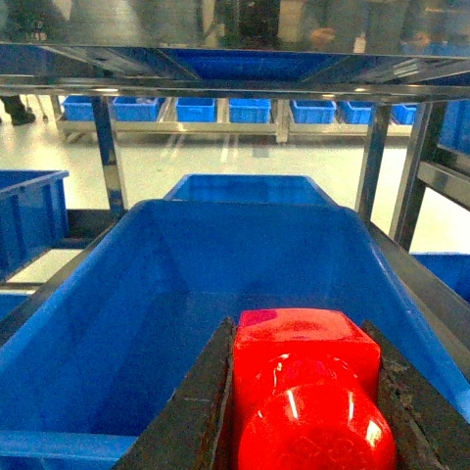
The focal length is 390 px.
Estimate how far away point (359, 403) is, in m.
0.068
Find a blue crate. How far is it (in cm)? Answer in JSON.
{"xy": [211, 188], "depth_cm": 105.1}
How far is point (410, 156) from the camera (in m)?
0.961
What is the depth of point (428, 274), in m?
0.716
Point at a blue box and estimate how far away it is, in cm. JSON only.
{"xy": [30, 222], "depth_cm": 85.5}
